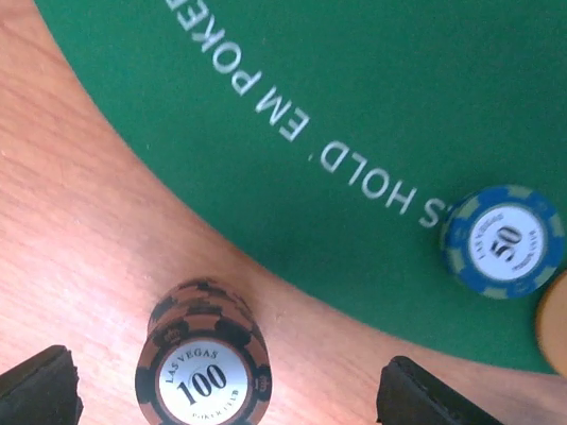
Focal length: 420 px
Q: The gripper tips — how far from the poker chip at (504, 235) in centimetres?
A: Roughly 11.2 cm.
